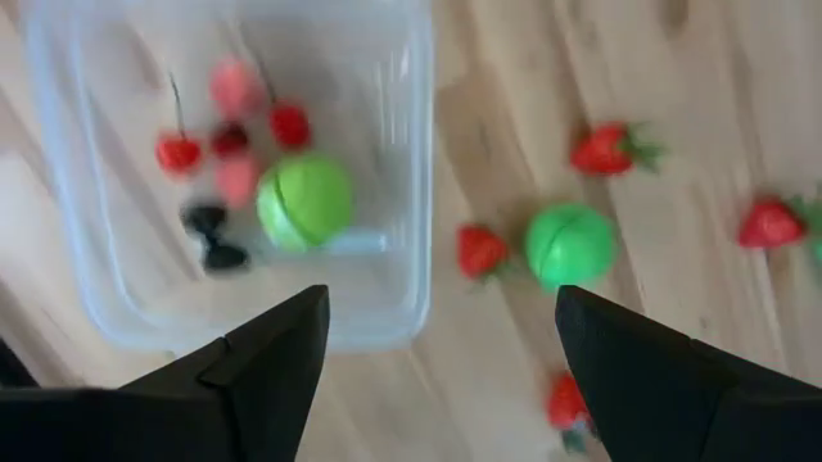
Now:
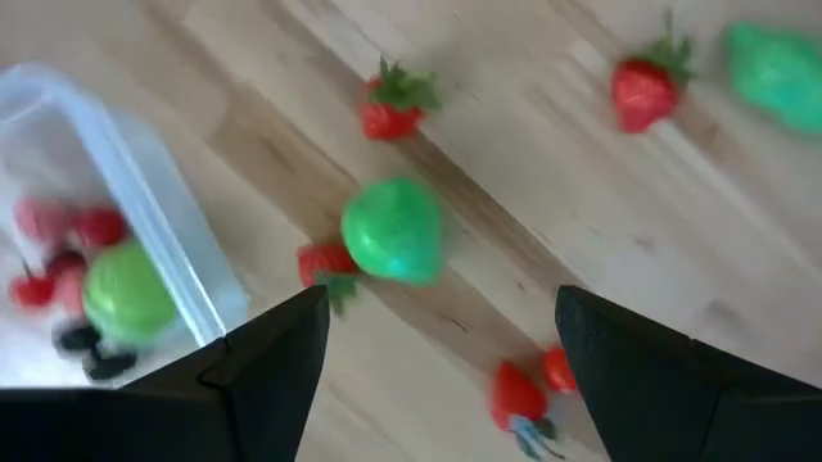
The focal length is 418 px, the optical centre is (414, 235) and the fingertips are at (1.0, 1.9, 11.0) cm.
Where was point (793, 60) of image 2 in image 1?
out of view
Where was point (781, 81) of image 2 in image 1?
out of view
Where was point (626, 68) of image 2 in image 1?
[772, 204]
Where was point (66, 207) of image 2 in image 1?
[270, 94]
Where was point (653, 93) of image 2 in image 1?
[786, 232]
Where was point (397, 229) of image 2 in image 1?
[586, 251]
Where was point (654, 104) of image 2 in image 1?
[782, 239]
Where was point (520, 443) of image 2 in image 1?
[565, 441]
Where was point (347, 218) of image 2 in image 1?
[546, 225]
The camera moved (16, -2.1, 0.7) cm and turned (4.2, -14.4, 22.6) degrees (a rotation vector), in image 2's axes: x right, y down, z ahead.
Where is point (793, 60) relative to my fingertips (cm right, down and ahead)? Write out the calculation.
Same point in image 1: out of view, so can't triangulate
Depth ≈ 17.7 cm
Right of the camera ≈ 16.3 cm
Down from the camera ≈ -7.5 cm
From the fingertips = (right, down, depth) − fingertips = (16.3, -7.5, 17.7) − (1.0, 1.9, 11.0) = (15.3, -9.4, 6.7) cm
Between the fingers? no
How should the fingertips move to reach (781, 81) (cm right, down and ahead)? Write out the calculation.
Same point in image 1: out of view, so can't triangulate
Depth ≈ 18.1 cm
Right of the camera ≈ 16.2 cm
Down from the camera ≈ -6.8 cm
From the fingertips = (right, down, depth) − fingertips = (16.2, -6.8, 18.1) − (1.0, 1.9, 11.0) = (15.2, -8.7, 7.1) cm
Between the fingers? no
